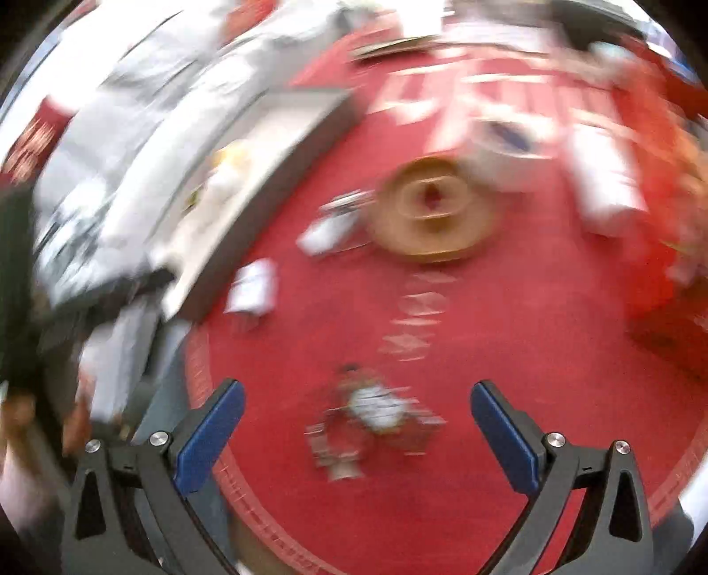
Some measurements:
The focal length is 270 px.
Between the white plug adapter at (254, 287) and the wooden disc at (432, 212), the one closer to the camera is the wooden disc.
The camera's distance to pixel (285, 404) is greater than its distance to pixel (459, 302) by 1.0 inches.
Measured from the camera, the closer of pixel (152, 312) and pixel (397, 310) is pixel (397, 310).
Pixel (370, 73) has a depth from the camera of 9.3 inches.
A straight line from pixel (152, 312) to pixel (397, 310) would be 47.8 inches long.
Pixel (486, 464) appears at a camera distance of 4.2 inches.
